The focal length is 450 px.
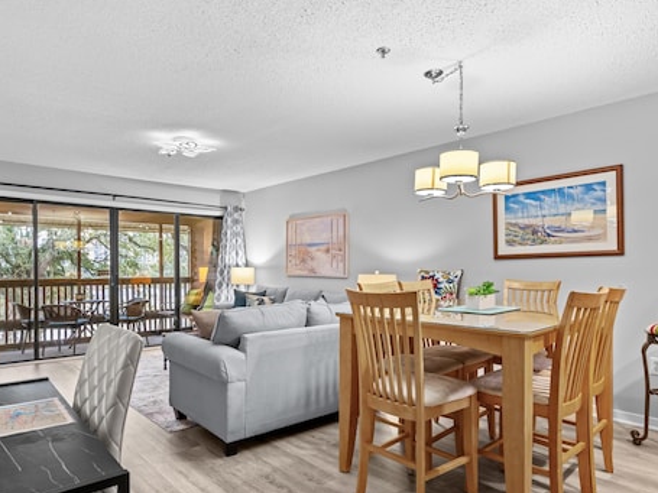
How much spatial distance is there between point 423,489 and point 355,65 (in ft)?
7.90

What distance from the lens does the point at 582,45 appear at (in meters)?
2.68

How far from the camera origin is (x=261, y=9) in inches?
89.2

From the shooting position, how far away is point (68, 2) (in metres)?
2.16

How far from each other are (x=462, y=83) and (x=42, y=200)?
516 centimetres

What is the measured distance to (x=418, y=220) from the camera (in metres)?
4.91

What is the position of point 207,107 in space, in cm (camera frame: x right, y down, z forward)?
(-97, -110, 359)

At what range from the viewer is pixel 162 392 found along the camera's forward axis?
13.2 ft

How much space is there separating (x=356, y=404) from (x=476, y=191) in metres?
2.70

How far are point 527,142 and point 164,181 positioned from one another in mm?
4822

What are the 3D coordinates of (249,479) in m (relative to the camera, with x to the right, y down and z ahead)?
(-0.44, 1.29, 2.41)

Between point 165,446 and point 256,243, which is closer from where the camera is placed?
point 165,446

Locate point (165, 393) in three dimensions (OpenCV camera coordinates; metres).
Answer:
(-1.49, 1.34, 3.97)

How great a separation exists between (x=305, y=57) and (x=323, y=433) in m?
2.50

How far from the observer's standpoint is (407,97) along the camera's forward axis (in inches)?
135

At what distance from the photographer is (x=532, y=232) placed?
3993mm

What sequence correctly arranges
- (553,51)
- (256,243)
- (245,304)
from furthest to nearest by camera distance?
(256,243) → (245,304) → (553,51)

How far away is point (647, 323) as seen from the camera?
3.36 m

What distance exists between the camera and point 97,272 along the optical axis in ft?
19.9

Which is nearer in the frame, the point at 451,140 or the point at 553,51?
the point at 553,51

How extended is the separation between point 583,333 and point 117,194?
19.3 ft

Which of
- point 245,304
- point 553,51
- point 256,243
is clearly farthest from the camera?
point 256,243

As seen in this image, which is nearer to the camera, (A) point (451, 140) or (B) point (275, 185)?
(A) point (451, 140)
